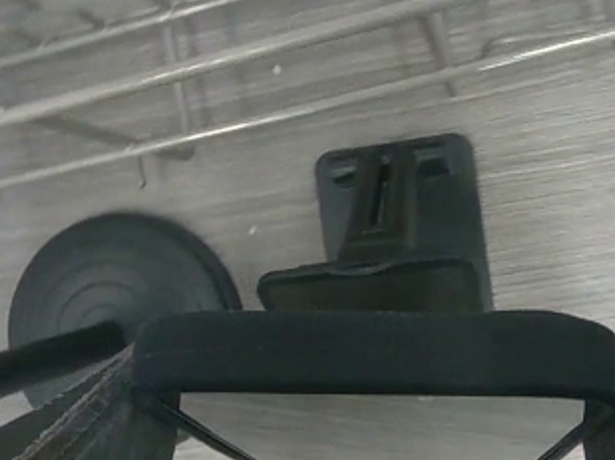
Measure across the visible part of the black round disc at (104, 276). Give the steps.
Physical size ≈ 9.6 cm
Edge pixels: (18, 283), (223, 268)
Size in the image = sqrt((223 - 18)^2 + (283 - 268)^2) = 206 px
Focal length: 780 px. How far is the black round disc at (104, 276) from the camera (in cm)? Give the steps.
Distance = focal length * physical size / size in the image = 780 * 9.6 / 206 = 36.3 cm
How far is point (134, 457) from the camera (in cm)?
11.9
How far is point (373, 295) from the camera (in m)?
0.22
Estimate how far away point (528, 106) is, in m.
0.34
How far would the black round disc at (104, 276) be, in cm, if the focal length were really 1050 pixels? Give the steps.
Distance = focal length * physical size / size in the image = 1050 * 9.6 / 206 = 48.9 cm
